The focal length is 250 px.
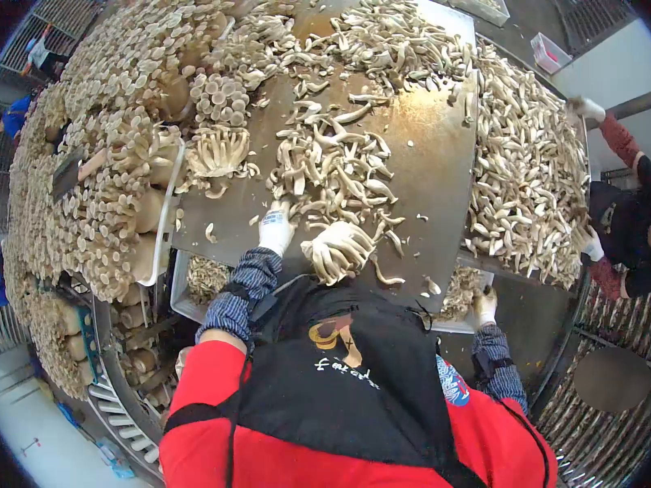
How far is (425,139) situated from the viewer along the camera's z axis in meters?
0.617

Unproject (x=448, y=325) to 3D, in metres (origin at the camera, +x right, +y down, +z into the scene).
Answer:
(0.772, 0.510, 1.369)

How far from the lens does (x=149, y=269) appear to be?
2.069 ft

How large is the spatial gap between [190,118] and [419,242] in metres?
0.764

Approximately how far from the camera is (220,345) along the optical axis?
326 mm

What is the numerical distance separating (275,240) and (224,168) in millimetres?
228

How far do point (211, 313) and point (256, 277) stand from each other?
12.5 centimetres

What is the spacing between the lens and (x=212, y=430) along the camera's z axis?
0.549 feet

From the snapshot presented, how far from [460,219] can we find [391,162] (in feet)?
0.848

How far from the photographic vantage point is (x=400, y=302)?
66.1 centimetres

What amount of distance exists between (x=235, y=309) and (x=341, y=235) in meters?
0.310

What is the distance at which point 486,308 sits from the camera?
51.4cm

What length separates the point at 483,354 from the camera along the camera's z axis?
1.408 feet

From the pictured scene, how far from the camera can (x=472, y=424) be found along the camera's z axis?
171 mm

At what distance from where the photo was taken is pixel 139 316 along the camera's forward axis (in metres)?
1.167

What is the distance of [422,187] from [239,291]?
524 mm

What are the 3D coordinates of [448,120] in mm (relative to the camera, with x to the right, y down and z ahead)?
(362, -367, 607)

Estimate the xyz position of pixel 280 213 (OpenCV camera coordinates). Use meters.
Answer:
(-0.105, -0.071, 0.577)
